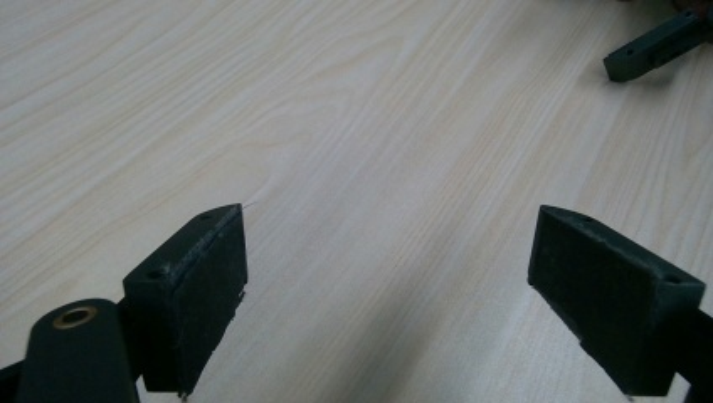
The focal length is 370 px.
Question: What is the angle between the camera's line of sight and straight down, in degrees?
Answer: about 29 degrees

